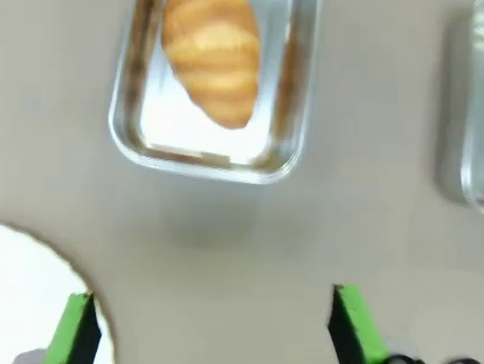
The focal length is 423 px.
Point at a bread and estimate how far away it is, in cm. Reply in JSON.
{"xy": [213, 32], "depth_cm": 26.7}
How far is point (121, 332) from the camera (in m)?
0.323
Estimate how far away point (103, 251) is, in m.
0.319
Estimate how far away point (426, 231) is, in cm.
32.7
